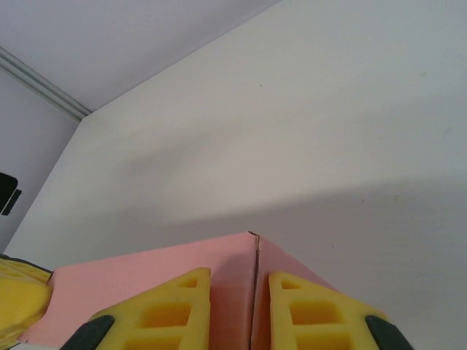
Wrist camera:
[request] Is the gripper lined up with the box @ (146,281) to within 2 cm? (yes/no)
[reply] No
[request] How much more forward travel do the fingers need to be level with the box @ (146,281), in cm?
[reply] 1.0 cm
